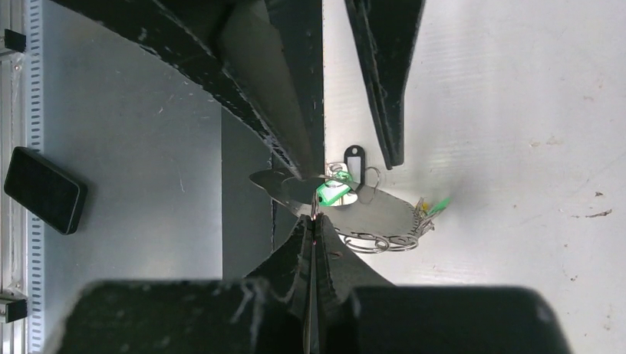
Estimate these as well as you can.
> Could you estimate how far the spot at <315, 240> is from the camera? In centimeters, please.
11.2 cm
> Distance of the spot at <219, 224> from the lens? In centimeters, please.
39.3 cm
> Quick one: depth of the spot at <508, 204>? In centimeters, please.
28.3 cm
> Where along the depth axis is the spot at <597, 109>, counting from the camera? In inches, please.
10.3 in
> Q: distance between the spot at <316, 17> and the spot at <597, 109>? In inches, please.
10.6 in
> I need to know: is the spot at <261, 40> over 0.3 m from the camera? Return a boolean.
false
